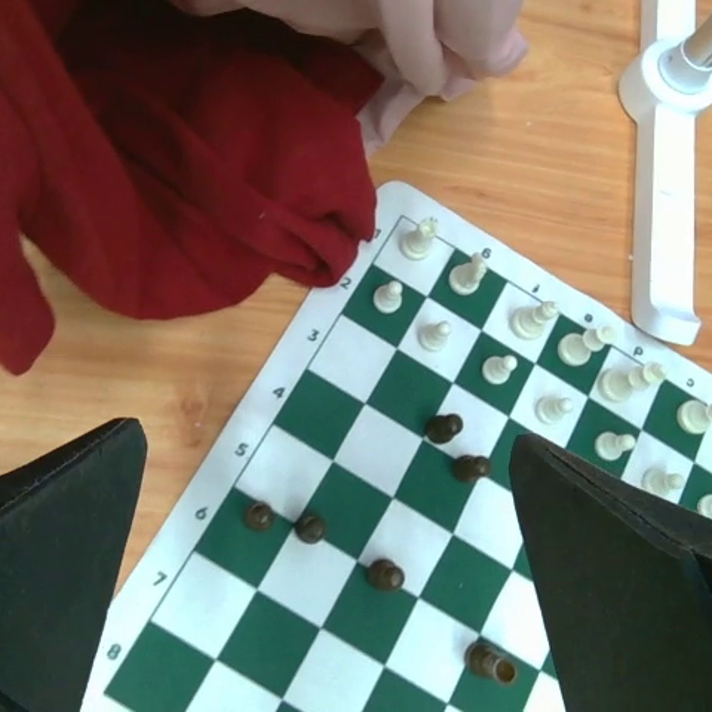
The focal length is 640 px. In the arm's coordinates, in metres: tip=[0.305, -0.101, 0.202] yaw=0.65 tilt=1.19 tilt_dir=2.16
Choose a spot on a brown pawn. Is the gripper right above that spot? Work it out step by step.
Brown pawn: pixel (383, 571)
Going straight down, the gripper lands at: (266, 505)
Gap right in the image ≈ 0.058 m
Gap up in the image ≈ -0.028 m
Image right, in the arm's axes = (cos(yaw), sin(yaw)) = (cos(0.65), sin(0.65)) = (0.796, 0.605)
Image up, in the arm's axes = (-sin(yaw), cos(yaw)) = (-0.605, 0.796)
Move = gap right × image right + gap up × image up = 0.058 × (0.796, 0.605) + (-0.028) × (-0.605, 0.796) = (0.063, 0.013) m
Goal = tip + move = (0.305, -0.101) + (0.063, 0.013) = (0.368, -0.088) m
Distance to move = √(0.063² + 0.013²) = 0.064 m
Lined up (within 0.02 m)? 0.064 ≥ 0.02, so no
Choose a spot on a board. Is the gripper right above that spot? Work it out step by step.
Board: pixel (252, 626)
Going straight down, the gripper lands at: (266, 505)
Gap right in the image ≈ -0.002 m
Gap up in the image ≈ -0.055 m
Image right, in the arm's axes = (cos(yaw), sin(yaw)) = (cos(0.65), sin(0.65)) = (0.796, 0.605)
Image up, in the arm's axes = (-sin(yaw), cos(yaw)) = (-0.605, 0.796)
Move = gap right × image right + gap up × image up = -0.002 × (0.796, 0.605) + (-0.055) × (-0.605, 0.796) = (0.032, -0.045) m
Goal = tip + move = (0.305, -0.101) + (0.032, -0.045) = (0.337, -0.146) m
Distance to move = √(0.032² + (-0.045)²) = 0.055 m
Lined up (within 0.02 m)? 0.055 ≥ 0.02, so no
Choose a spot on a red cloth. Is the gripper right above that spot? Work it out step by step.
Red cloth: pixel (147, 141)
Going straight down, the gripper lands at: (266, 505)
Gap right in the image ≈ -0.074 m
Gap up in the image ≈ 0.184 m
Image right, in the arm's axes = (cos(yaw), sin(yaw)) = (cos(0.65), sin(0.65)) = (0.796, 0.605)
Image up, in the arm's axes = (-sin(yaw), cos(yaw)) = (-0.605, 0.796)
Move = gap right × image right + gap up × image up = -0.074 × (0.796, 0.605) + 0.184 × (-0.605, 0.796) = (-0.170, 0.102) m
Goal = tip + move = (0.305, -0.101) + (-0.170, 0.102) = (0.135, 0.001) m
Distance to move = √((-0.170)² + 0.102²) = 0.198 m
Lined up (within 0.02 m)? 0.198 ≥ 0.02, so no
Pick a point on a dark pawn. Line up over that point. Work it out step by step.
Dark pawn: pixel (444, 426)
Going straight down, the gripper lands at: (266, 505)
Gap right in the image ≈ 0.090 m
Gap up in the image ≈ 0.044 m
Image right, in the arm's axes = (cos(yaw), sin(yaw)) = (cos(0.65), sin(0.65)) = (0.796, 0.605)
Image up, in the arm's axes = (-sin(yaw), cos(yaw)) = (-0.605, 0.796)
Move = gap right × image right + gap up × image up = 0.090 × (0.796, 0.605) + 0.044 × (-0.605, 0.796) = (0.045, 0.089) m
Goal = tip + move = (0.305, -0.101) + (0.045, 0.089) = (0.350, -0.012) m
Distance to move = √(0.045² + 0.089²) = 0.100 m
Lined up before moving (within 0.02 m)? 0.100 ≥ 0.02, so no
